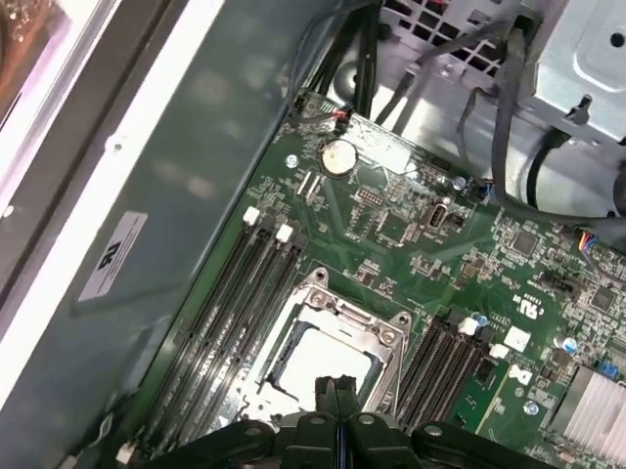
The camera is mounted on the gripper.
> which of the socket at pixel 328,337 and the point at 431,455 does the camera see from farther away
socket at pixel 328,337
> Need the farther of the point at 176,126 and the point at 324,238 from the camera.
point at 324,238
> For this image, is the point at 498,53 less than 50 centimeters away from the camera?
yes
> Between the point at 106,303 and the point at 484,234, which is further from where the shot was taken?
point at 484,234
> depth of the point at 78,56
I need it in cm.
24.9
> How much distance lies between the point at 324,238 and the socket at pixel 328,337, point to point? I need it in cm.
5.7
